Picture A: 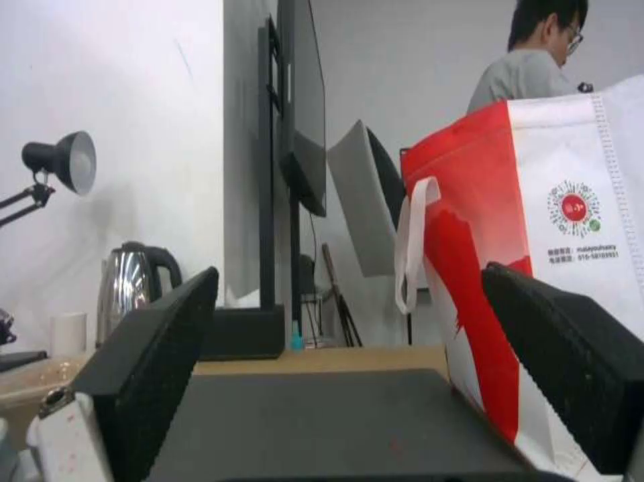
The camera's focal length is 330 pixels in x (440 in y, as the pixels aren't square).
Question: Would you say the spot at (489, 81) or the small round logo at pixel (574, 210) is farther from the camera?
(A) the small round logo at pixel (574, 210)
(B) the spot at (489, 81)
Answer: (B)

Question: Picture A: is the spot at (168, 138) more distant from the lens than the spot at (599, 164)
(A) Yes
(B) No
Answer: (A)

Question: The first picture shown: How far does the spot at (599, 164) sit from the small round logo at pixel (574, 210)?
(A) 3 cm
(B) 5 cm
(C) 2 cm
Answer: (B)

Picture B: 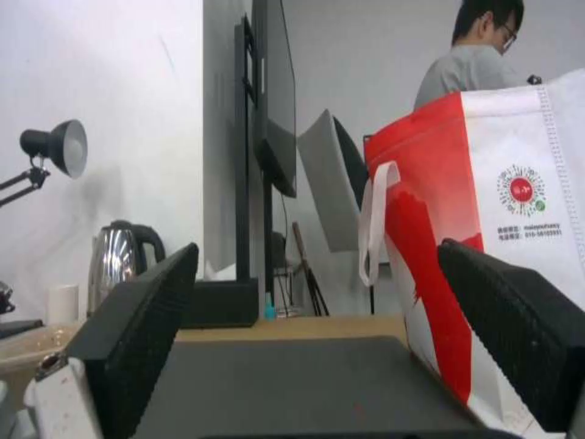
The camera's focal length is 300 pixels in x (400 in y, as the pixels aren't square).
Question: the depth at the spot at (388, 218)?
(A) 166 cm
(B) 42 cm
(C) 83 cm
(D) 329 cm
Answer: (B)

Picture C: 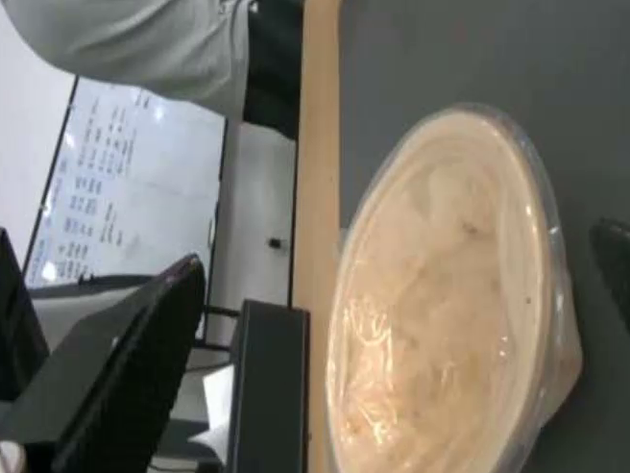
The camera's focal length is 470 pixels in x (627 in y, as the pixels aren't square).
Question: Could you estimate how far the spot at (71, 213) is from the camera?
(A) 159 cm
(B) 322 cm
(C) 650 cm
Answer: (B)

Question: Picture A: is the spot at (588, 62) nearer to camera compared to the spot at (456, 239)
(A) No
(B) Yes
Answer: (A)

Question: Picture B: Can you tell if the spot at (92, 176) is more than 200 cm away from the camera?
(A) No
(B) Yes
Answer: (A)

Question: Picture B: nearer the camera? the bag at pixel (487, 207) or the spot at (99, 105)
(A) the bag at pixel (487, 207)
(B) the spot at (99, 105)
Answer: (A)

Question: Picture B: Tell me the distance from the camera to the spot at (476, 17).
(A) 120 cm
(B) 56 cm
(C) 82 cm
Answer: (A)

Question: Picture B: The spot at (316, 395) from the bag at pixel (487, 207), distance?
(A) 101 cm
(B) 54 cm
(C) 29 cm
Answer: (C)

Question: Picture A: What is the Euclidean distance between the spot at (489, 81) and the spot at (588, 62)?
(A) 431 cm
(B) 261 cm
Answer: (B)

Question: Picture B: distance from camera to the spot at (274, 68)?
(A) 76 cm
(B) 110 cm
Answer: (B)

